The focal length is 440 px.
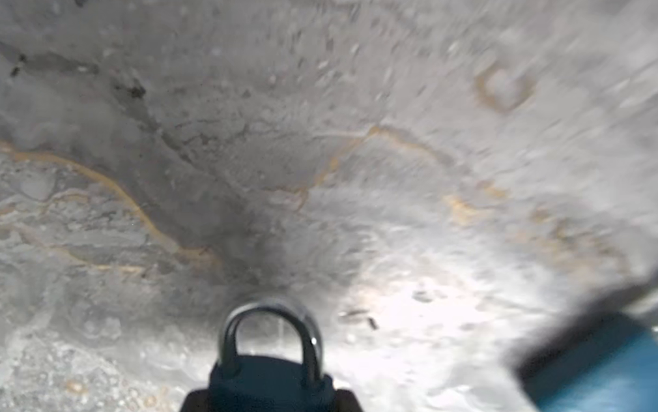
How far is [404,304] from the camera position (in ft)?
0.41

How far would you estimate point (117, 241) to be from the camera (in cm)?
10.9

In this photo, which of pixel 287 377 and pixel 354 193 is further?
pixel 354 193

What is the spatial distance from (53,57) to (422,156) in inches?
3.66

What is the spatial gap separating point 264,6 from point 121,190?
0.182 feet

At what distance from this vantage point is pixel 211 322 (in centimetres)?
11.9

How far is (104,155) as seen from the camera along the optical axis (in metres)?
0.10

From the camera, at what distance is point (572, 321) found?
13.4cm

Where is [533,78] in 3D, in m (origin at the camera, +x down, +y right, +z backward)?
(-0.030, 0.049, -0.112)

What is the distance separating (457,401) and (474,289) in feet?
0.11

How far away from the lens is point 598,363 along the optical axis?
12.5 cm

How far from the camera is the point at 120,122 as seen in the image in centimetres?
10.1

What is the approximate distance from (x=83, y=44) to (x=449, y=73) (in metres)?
0.09

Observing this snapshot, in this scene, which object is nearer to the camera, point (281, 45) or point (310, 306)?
point (281, 45)

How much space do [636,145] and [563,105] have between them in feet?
0.07

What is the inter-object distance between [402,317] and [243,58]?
78mm

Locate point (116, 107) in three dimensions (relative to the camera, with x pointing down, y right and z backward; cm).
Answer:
(-2.3, -5.2, -10.0)

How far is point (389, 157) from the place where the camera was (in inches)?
4.45

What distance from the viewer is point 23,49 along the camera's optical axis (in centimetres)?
9.3

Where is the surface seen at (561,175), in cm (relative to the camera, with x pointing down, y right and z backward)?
(-0.8, 5.9, -12.1)

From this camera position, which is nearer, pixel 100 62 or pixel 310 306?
pixel 100 62
